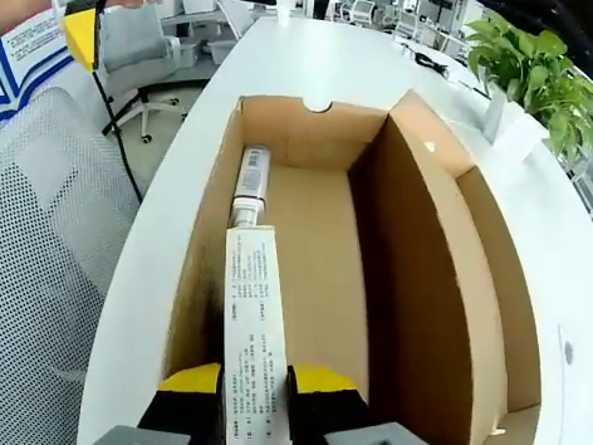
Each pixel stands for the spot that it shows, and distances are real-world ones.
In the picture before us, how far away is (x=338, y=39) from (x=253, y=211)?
0.954 metres

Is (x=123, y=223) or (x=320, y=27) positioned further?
(x=320, y=27)

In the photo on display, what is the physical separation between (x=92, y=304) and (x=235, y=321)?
0.187 meters

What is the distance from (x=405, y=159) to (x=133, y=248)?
0.873 feet

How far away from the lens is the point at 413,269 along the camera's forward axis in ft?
0.601

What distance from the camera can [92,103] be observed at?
4.266 ft

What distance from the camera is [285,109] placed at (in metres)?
0.248

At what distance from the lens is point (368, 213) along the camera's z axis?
0.274m

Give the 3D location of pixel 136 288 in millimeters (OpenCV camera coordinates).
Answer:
(-141, 57, 198)

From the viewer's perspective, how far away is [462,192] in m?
0.303

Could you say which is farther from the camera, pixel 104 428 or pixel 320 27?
pixel 320 27

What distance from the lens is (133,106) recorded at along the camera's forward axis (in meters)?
1.677

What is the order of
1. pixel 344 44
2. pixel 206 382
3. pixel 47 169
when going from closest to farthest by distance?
pixel 206 382 < pixel 47 169 < pixel 344 44

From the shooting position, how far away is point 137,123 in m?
1.661

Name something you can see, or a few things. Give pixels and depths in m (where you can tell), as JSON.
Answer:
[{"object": "white counter", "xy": [558, 267]}, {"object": "flat white tube", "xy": [253, 176], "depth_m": 0.248}, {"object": "shoe box", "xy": [357, 241], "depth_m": 0.254}]

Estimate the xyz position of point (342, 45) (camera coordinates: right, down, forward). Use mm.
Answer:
(181, -617, 769)

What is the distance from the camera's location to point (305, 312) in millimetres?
204

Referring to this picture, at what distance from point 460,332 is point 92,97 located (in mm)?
2090
